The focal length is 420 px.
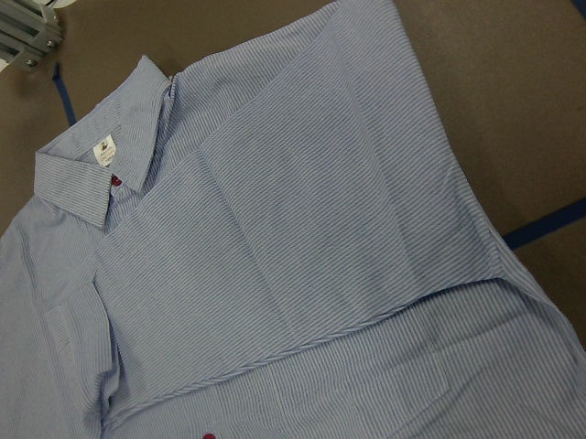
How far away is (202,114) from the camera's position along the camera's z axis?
1.188ft

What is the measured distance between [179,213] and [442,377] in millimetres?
233

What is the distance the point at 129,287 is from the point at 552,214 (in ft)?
1.067

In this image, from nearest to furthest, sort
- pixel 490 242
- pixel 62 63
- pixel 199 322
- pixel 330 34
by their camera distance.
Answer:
pixel 490 242 → pixel 330 34 → pixel 199 322 → pixel 62 63

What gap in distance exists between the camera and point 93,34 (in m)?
0.425

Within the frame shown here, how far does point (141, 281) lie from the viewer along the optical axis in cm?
36.4

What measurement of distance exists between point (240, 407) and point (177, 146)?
217mm

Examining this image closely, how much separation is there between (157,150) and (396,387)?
10.76 inches

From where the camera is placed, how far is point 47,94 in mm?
446

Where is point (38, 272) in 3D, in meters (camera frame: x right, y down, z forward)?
(-0.256, 0.054, 0.424)

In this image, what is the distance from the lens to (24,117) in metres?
0.459

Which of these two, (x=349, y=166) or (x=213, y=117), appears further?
(x=213, y=117)

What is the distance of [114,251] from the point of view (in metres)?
0.379

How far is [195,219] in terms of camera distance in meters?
0.348

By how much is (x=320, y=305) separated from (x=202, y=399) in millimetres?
124

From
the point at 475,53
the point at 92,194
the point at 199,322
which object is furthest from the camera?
the point at 92,194

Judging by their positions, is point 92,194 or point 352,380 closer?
point 352,380

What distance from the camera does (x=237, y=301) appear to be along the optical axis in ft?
1.061

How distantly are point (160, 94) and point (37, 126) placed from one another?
0.600 ft

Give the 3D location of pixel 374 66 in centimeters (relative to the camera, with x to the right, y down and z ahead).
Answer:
(5.6, -10.5, 29.2)

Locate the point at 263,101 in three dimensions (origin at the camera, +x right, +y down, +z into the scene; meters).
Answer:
(-0.024, -0.093, 0.335)

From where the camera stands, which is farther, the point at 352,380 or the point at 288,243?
the point at 288,243

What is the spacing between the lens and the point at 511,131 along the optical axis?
262 millimetres
